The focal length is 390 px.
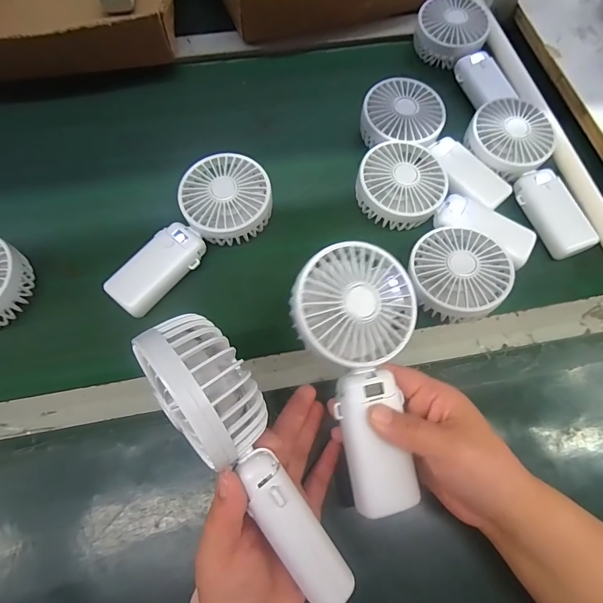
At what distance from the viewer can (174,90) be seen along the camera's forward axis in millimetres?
481

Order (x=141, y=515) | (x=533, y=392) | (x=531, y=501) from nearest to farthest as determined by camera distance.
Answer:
(x=531, y=501) → (x=141, y=515) → (x=533, y=392)

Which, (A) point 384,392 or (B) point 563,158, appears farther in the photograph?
(B) point 563,158

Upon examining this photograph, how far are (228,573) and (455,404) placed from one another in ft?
0.57

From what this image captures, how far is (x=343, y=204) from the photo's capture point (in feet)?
1.35

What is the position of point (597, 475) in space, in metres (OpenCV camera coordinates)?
(0.234, 0.138, 0.312)

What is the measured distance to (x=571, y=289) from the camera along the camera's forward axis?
1.303ft

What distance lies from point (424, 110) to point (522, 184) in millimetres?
129

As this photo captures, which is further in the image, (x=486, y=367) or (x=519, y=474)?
(x=486, y=367)

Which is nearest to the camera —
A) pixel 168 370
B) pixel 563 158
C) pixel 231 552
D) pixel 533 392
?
pixel 168 370

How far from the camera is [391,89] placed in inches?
16.81

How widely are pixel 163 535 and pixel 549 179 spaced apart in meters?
0.48

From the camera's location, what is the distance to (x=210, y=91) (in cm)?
48.8

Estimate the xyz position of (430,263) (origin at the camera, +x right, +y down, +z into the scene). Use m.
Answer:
(0.115, -0.034, 0.351)

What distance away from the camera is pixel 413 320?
283 millimetres

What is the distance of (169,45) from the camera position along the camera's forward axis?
474 millimetres

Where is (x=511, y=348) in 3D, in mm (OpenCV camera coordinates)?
(188, 42, 353)

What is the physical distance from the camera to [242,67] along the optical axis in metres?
0.50

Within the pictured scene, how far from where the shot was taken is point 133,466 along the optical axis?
1.009 feet

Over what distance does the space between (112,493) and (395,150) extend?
1.298 feet

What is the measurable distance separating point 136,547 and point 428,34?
1.985 ft

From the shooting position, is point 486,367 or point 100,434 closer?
point 100,434

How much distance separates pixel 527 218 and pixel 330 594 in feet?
1.26
